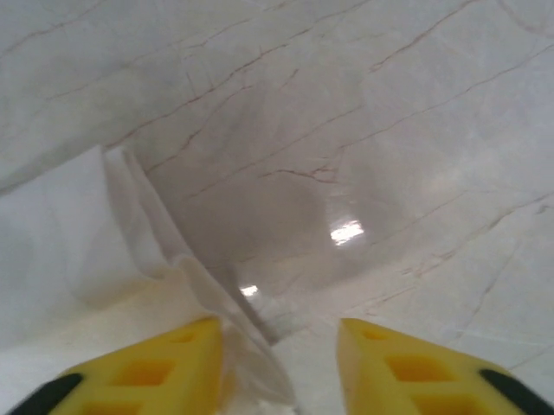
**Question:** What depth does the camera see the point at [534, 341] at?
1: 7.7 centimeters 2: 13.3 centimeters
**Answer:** 2

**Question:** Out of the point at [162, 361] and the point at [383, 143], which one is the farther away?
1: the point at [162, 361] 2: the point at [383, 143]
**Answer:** 2

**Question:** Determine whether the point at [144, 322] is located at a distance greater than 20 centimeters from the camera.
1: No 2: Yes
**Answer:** 1

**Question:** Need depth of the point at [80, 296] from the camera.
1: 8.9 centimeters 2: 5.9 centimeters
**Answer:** 1

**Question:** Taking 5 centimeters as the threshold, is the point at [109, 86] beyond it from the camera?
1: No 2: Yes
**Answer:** 2

